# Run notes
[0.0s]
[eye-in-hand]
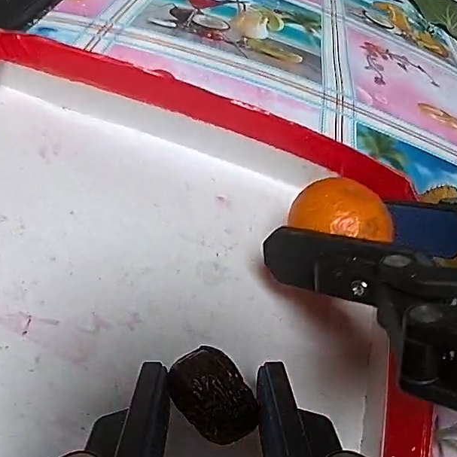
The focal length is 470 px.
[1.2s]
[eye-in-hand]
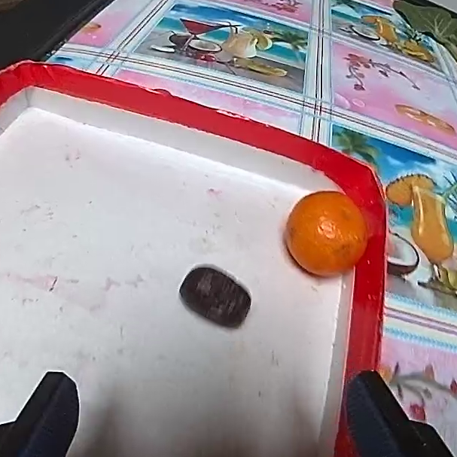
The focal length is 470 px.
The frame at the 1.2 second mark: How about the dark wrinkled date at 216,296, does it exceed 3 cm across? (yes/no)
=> No
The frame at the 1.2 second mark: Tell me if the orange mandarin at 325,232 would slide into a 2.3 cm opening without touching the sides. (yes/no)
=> No
